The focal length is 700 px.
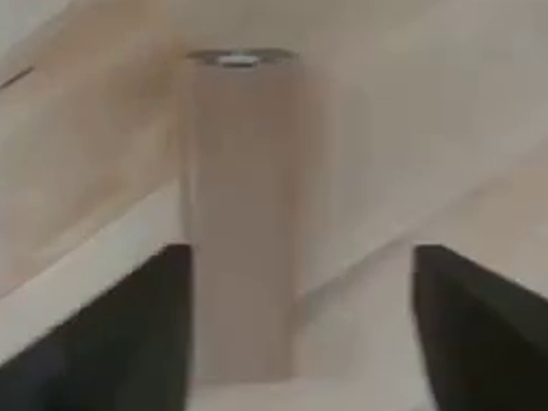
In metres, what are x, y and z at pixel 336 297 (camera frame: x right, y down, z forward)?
(0.015, 0.022, 0.178)

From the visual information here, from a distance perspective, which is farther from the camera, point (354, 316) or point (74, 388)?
point (354, 316)

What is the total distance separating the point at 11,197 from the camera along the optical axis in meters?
0.159

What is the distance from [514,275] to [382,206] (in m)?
0.040

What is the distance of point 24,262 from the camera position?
16.6 cm

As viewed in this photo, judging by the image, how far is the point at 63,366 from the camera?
0.222 ft

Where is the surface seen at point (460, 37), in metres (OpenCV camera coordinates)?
(0.040, -0.037, 0.151)

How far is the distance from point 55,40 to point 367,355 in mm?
110

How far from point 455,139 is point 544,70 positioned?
0.96 inches

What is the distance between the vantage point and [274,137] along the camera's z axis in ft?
0.462

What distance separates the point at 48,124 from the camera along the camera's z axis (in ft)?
0.497

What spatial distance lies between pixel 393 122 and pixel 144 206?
0.197 feet

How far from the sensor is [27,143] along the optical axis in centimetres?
15.3

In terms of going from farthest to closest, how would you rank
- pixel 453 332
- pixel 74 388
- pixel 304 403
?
pixel 304 403 > pixel 453 332 > pixel 74 388

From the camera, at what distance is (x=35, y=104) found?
0.150m

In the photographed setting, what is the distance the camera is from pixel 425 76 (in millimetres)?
155

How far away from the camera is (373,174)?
164 mm

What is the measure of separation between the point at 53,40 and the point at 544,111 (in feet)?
0.361

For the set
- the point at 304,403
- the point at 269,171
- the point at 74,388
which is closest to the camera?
the point at 74,388

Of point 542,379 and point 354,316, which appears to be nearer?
point 542,379

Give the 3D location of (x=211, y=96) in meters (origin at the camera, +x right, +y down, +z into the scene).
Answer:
(-0.013, -0.022, 0.137)

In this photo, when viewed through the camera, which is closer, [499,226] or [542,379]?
[542,379]

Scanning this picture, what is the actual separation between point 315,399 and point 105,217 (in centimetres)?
7.5
